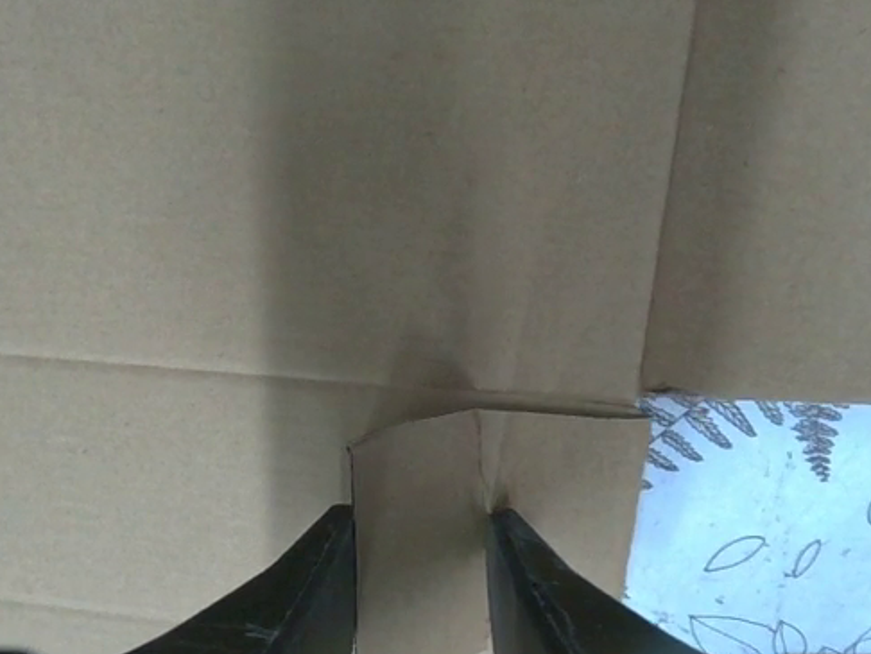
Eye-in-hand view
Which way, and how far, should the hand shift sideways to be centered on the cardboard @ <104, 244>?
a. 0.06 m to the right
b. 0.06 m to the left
b. 0.06 m to the left

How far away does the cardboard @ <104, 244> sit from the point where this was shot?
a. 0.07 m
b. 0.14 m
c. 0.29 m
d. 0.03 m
b. 0.14 m

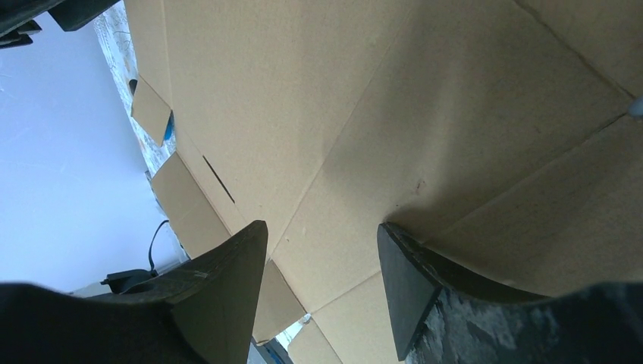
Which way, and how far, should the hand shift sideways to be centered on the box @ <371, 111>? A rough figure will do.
0.02 m to the right

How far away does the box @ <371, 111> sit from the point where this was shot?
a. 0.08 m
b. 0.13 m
b. 0.13 m

